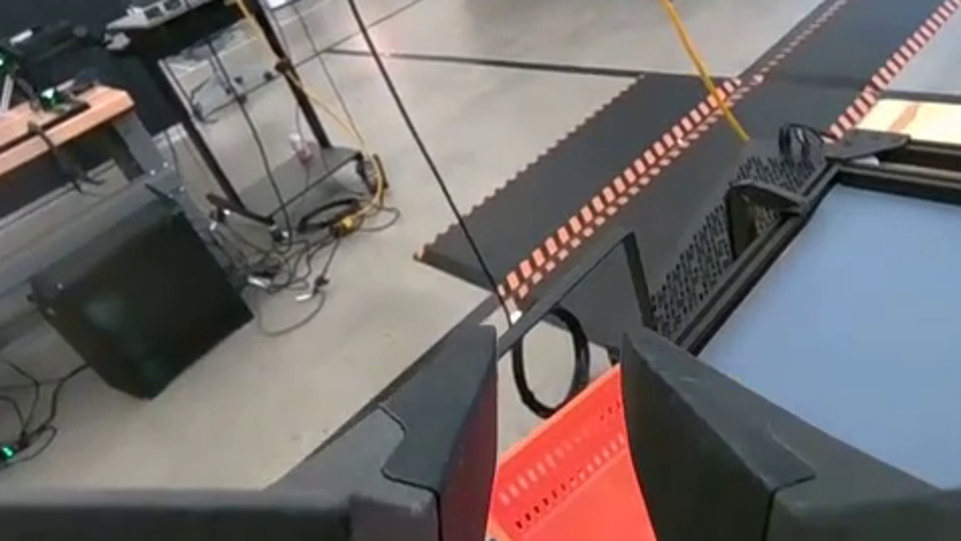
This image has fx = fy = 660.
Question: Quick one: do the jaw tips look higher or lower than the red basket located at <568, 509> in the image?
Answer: Higher.

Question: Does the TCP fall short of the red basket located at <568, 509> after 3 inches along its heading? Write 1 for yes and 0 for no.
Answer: 1

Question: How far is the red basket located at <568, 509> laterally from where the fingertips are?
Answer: 28 millimetres to the right.

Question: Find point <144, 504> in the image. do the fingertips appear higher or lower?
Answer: Higher.

